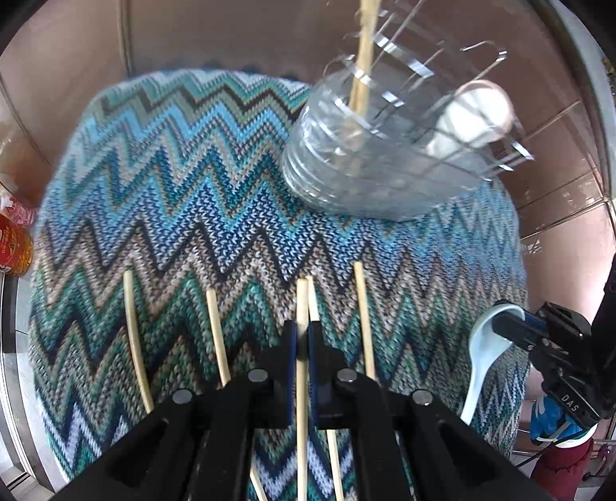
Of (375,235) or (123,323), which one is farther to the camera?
(375,235)

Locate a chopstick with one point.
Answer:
[364,54]

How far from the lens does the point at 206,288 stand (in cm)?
14.2

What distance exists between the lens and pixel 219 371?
0.130 meters

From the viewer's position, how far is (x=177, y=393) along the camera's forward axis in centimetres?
6.1

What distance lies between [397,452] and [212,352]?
0.122 m

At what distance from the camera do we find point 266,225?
167mm

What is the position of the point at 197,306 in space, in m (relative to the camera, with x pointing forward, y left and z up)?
(0.137, 0.068, -0.034)

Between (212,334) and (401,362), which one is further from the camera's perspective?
(401,362)

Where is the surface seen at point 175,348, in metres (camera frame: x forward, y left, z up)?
(0.125, 0.080, -0.059)

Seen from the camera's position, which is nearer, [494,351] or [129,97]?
[494,351]

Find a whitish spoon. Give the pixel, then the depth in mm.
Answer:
(478, 110), 91 mm

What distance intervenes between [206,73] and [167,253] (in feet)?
0.641

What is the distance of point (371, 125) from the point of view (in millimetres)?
99

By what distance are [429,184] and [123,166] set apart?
0.220 m

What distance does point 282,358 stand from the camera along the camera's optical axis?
8.7 cm

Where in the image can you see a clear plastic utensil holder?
[346,166]

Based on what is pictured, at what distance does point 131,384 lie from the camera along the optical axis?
106 mm

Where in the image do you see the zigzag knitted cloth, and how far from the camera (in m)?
(178, 186), 0.153 m

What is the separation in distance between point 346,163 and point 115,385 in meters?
0.197

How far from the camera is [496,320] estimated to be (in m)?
0.121
